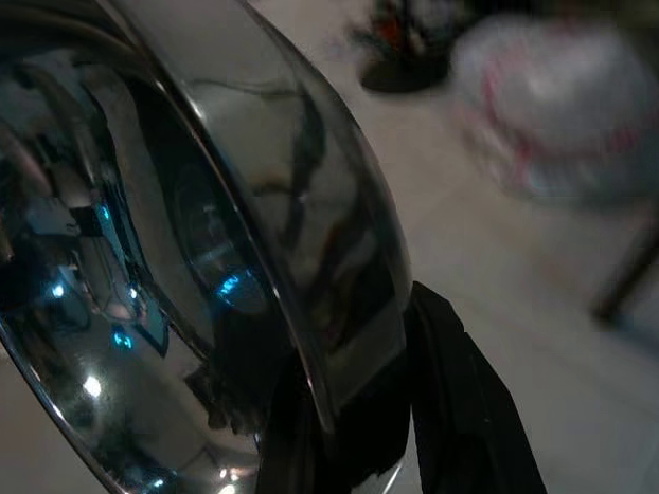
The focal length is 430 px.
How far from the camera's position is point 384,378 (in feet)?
0.231

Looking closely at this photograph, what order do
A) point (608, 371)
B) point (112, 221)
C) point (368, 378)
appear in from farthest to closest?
point (608, 371)
point (112, 221)
point (368, 378)

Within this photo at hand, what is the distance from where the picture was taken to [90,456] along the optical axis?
169 millimetres

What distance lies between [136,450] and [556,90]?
3.103ft

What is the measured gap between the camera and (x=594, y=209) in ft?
3.051

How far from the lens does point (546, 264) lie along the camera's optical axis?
85.6cm

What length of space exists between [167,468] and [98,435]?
1.27 inches

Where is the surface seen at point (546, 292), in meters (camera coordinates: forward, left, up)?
(0.823, -0.413, -0.087)

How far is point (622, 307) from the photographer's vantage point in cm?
78.7

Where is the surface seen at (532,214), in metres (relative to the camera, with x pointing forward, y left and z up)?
(0.954, -0.449, 0.073)

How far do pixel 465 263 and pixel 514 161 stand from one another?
292 mm

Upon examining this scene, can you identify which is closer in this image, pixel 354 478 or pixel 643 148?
pixel 354 478

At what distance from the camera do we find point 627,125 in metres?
0.875

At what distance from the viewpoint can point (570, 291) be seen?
2.687 feet

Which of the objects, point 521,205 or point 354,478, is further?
point 521,205

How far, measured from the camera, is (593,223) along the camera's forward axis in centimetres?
90.4

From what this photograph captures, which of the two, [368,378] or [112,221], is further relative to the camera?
[112,221]

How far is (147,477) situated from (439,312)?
0.143m

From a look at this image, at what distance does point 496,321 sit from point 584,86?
0.491 meters

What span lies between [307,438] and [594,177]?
1.053 m

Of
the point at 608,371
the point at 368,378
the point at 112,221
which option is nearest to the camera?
the point at 368,378

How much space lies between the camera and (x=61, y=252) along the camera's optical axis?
169mm

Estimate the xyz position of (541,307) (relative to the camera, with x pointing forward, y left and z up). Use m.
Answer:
(0.809, -0.398, -0.113)
